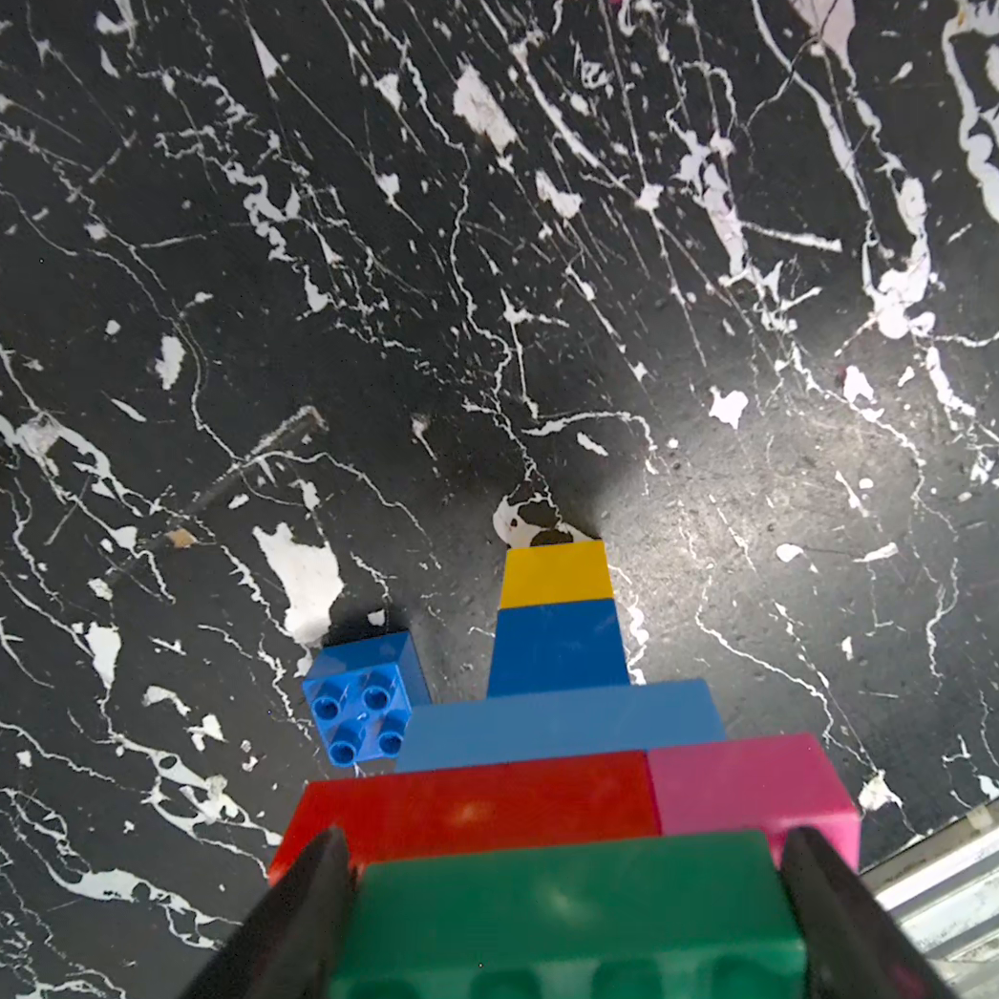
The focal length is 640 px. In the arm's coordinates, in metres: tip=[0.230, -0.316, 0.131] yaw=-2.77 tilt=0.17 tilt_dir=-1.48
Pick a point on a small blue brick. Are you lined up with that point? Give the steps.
Small blue brick: at (585, 721)
Spot straight below the gripper: (569, 866)
Offset right in the picture ≈ 0.005 m
Offset up in the picture ≈ 0.001 m
Picture right, in the arm's axes = (cos(yaw), sin(yaw)) = (cos(-2.77), sin(-2.77)) = (-0.932, -0.363)
Picture up, in the arm's axes = (-sin(yaw), cos(yaw)) = (0.363, -0.932)
Move = offset right × picture right + offset up × picture up = 0.005 × (-0.932, -0.363) + 0.001 × (0.363, -0.932) = (-0.004, -0.003) m
Goal = tip + move = (0.230, -0.316) + (-0.004, -0.003) = (0.226, -0.319) m
Distance to move = √((-0.004)² + (-0.003)²) = 0.005 m
Lined up (within 0.02 m)? 0.005 < 0.02, so yes
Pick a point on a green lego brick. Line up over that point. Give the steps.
Green lego brick: at (599, 964)
Spot straight below the gripper: (569, 866)
Offset right in the picture ≈ 0.003 m
Offset up in the picture ≈ 0.003 m
Picture right, in the arm's axes = (cos(yaw), sin(yaw)) = (cos(-2.77), sin(-2.77)) = (-0.932, -0.363)
Picture up, in the arm's axes = (-sin(yaw), cos(yaw)) = (0.363, -0.932)
Move = offset right × picture right + offset up × picture up = 0.003 × (-0.932, -0.363) + 0.003 × (0.363, -0.932) = (-0.002, -0.004) m
Goal = tip + move = (0.230, -0.316) + (-0.002, -0.004) = (0.228, -0.320) m
Distance to move = √((-0.002)² + (-0.004)²) = 0.004 m
Lined up to begin with (within 0.02 m)? 0.004 < 0.02, so yes
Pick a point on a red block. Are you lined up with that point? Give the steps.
Red block: at (585, 797)
Spot straight below the gripper: (569, 866)
Offset right in the picture ≈ 0.004 m
Offset up in the picture ≈ 0.002 m
Picture right, in the arm's axes = (cos(yaw), sin(yaw)) = (cos(-2.77), sin(-2.77)) = (-0.932, -0.363)
Picture up, in the arm's axes = (-sin(yaw), cos(yaw)) = (0.363, -0.932)
Move = offset right × picture right + offset up × picture up = 0.004 × (-0.932, -0.363) + 0.002 × (0.363, -0.932) = (-0.003, -0.003) m
Goal = tip + move = (0.230, -0.316) + (-0.003, -0.003) = (0.227, -0.319) m
Distance to move = √((-0.003)² + (-0.003)²) = 0.004 m
Lined up (within 0.02 m)? 0.004 < 0.02, so yes
